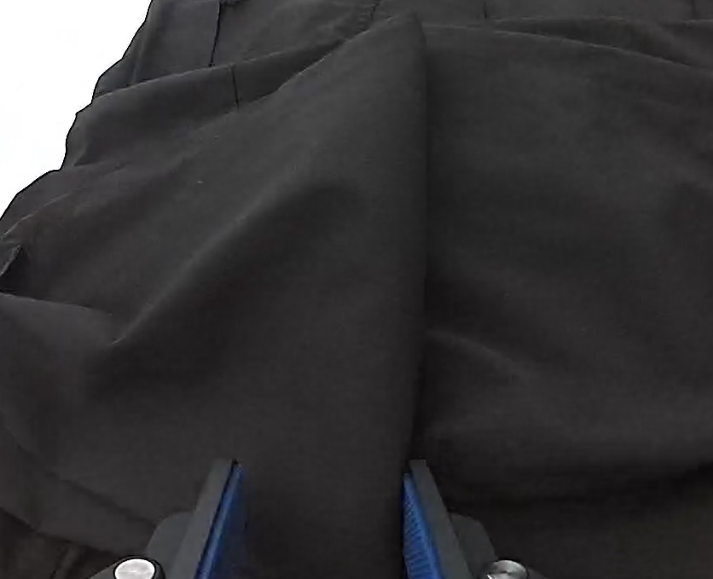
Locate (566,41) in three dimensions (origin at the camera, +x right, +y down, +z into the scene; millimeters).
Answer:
(80, -96, 173)

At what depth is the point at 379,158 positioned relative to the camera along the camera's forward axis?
0.141 metres

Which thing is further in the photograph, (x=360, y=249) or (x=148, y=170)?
(x=148, y=170)

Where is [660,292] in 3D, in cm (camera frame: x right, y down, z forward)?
(8.8, -0.1, 13.4)

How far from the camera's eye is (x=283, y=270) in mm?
138

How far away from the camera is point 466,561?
0.081 m

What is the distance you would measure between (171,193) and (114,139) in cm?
9.4

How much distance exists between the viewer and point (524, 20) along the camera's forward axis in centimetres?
19.5

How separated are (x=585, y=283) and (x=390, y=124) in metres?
0.071

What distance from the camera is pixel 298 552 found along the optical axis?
114mm

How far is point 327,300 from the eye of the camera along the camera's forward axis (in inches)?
5.29

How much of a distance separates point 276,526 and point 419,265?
0.075 meters

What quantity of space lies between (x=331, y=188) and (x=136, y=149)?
0.151m

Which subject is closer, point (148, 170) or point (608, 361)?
point (608, 361)

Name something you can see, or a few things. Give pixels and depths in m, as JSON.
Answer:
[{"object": "black garment", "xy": [489, 194], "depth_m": 0.152}]

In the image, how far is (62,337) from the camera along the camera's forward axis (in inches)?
6.19

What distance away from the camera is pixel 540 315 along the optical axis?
0.449ft
